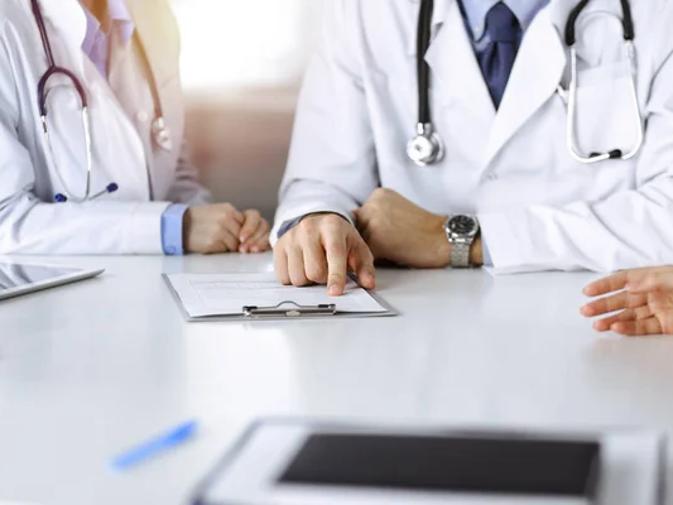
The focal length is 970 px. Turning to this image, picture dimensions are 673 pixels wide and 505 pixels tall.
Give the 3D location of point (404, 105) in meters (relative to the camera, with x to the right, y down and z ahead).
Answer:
(0.12, -0.27, 1.76)

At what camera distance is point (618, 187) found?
65.0 inches

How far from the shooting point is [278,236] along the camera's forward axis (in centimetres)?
156

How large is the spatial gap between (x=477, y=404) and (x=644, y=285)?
32 centimetres

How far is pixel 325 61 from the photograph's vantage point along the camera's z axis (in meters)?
1.83

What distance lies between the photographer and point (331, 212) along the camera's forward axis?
150 centimetres

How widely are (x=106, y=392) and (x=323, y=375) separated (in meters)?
0.19

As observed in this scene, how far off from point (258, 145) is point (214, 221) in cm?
57

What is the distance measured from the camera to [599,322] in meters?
1.04

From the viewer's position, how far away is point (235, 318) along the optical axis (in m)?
1.11

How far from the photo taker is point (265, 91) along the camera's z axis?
222 centimetres

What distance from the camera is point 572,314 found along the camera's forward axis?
1.14 meters

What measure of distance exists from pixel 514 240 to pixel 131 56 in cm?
88

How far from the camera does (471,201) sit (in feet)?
5.65

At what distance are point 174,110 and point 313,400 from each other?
4.30 feet

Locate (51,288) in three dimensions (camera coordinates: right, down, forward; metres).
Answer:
(-0.38, 0.05, 1.30)

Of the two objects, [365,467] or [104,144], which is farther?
[104,144]

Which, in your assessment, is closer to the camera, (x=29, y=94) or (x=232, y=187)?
(x=29, y=94)

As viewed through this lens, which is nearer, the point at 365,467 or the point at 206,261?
the point at 365,467

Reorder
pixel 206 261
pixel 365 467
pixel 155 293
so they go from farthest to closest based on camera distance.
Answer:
pixel 206 261
pixel 155 293
pixel 365 467

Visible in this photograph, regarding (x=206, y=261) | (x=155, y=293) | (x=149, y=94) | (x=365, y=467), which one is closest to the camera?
(x=365, y=467)

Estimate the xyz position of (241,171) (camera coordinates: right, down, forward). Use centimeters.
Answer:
(-22, -19, 224)

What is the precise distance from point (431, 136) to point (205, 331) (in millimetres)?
779
